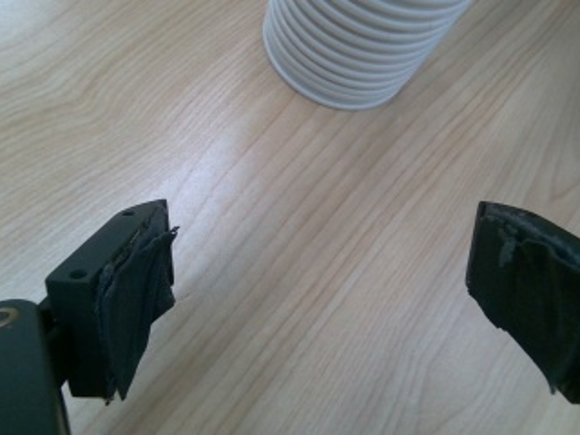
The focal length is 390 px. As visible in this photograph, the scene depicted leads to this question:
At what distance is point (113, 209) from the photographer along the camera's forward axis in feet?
0.45

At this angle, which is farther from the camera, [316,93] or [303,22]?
[316,93]

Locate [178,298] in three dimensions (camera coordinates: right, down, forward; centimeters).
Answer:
(-3.8, 2.8, 13.4)

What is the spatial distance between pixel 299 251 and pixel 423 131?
8.4 cm

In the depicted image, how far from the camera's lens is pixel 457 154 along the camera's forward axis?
0.18 metres

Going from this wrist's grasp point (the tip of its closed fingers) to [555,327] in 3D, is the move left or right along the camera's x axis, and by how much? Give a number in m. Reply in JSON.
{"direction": "right", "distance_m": 0.035}

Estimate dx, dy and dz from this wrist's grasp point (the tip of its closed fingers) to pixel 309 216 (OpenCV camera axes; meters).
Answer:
(0.000, -0.002, 0.043)

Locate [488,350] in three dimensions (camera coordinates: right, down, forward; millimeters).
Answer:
(78, 53, 156)

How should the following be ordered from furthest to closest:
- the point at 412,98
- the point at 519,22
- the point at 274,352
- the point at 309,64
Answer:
the point at 519,22, the point at 412,98, the point at 309,64, the point at 274,352

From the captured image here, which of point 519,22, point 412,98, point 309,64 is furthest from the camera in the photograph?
point 519,22

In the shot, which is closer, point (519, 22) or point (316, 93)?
point (316, 93)

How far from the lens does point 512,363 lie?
6.16 inches

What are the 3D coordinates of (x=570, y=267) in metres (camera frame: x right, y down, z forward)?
(0.042, 0.007, 0.059)

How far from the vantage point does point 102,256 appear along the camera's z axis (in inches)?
2.65

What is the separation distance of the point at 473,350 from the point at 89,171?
16.0 centimetres

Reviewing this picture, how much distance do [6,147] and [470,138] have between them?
193 mm

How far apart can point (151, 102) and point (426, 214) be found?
122 millimetres

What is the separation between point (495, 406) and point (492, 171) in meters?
0.10

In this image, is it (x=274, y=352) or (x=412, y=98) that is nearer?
(x=274, y=352)

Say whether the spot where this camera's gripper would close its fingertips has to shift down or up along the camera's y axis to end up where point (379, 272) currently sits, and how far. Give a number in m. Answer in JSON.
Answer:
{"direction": "down", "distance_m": 0.020}

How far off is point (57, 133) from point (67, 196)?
2.5 centimetres

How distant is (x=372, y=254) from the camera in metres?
0.16

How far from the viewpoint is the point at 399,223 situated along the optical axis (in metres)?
0.16

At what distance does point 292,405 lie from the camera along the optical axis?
132 millimetres

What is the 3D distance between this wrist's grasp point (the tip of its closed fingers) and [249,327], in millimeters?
49

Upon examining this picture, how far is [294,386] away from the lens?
134 millimetres

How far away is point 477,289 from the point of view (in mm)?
83
